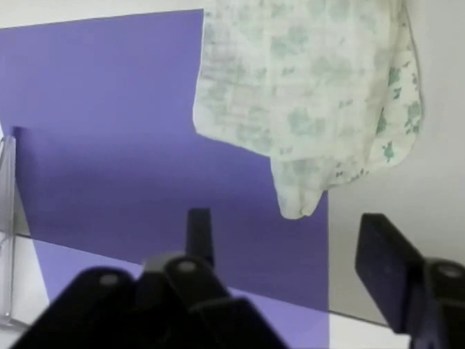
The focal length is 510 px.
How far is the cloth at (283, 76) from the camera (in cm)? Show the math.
Physical size: about 15.7 cm
Edges: (199, 76), (417, 76)
Apparent size = 417 - 199 = 218 px
Depth = focal length * physical size / apparent size = 510 * 15.7 / 218 = 36.7 cm
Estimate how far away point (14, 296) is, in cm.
48.2
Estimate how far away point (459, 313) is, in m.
0.100
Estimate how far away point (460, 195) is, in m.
0.399
